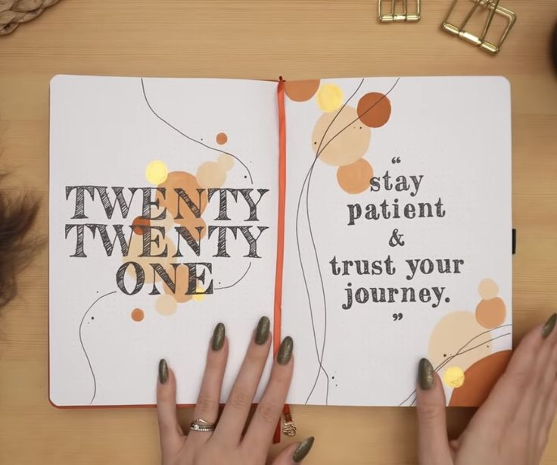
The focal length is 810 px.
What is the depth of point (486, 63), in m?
0.51
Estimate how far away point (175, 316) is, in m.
0.51
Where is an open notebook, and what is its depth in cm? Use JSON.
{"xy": [223, 235], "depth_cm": 51.2}
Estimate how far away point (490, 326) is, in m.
0.51
